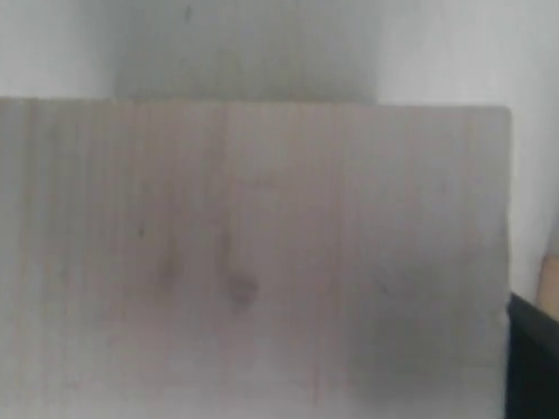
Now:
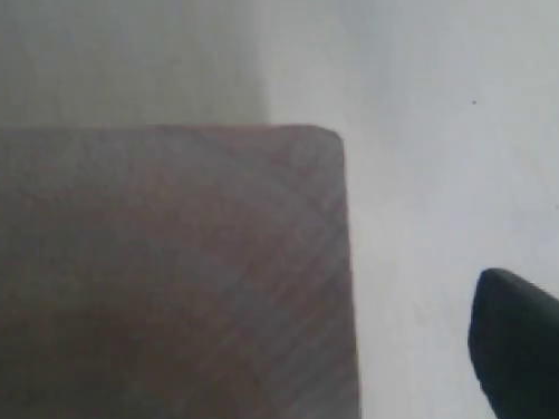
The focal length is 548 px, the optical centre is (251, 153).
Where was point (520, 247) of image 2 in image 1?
out of view
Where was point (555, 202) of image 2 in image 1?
out of view
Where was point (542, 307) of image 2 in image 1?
on the gripper
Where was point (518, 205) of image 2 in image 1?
out of view
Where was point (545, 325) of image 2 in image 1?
on the gripper
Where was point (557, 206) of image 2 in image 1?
out of view
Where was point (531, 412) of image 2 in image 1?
on the gripper
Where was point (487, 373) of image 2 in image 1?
on the gripper
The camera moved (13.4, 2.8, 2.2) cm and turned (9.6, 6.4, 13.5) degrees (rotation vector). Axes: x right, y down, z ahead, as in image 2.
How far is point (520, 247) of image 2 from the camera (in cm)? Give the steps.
Same point in image 1: out of view, so can't triangulate
Estimated depth ≈ 16.0 cm
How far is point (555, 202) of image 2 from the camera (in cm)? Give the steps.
Same point in image 1: out of view, so can't triangulate
Estimated depth ≈ 16.4 cm
